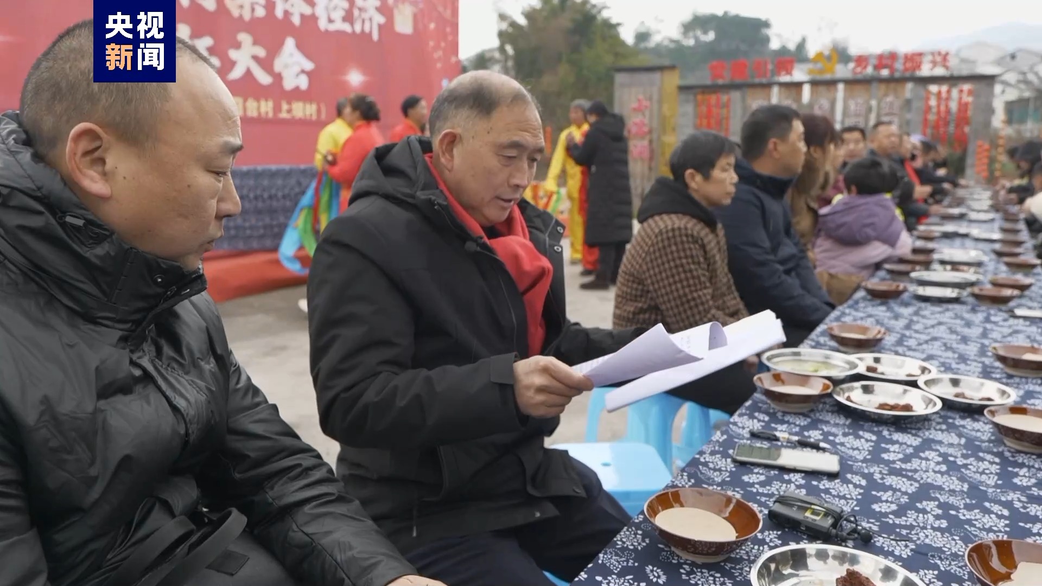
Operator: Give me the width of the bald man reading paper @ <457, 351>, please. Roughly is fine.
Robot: Looks like 53 centimetres.
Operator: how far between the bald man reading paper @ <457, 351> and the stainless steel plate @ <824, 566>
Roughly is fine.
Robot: 67 centimetres or so.
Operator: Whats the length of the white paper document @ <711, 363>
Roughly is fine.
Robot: Around 29 centimetres, longest side.
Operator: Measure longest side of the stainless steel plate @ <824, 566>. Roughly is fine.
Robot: Somewhere around 22 centimetres.
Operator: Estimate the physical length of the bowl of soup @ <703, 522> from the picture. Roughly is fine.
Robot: 16 centimetres or so.
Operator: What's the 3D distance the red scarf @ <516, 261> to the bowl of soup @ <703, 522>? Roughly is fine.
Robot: The distance is about 59 centimetres.
